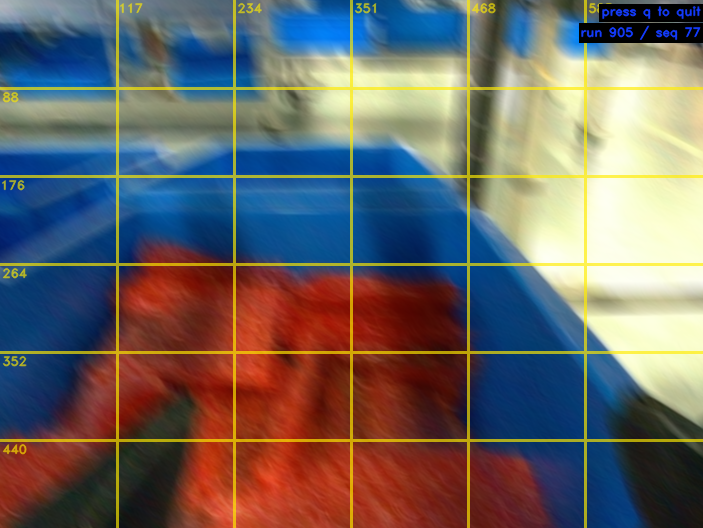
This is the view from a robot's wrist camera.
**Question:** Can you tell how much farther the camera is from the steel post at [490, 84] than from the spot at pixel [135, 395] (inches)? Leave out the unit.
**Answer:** 17.0

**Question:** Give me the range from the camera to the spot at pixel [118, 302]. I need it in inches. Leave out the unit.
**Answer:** 17.6

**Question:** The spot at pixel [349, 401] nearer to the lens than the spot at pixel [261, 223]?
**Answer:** Yes

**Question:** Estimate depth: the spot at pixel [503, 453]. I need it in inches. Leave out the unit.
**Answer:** 11.0

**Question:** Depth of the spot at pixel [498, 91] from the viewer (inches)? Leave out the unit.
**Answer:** 29.2

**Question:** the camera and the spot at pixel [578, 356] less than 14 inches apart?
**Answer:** Yes

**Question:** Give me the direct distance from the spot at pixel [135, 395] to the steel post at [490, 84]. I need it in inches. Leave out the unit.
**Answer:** 24.9

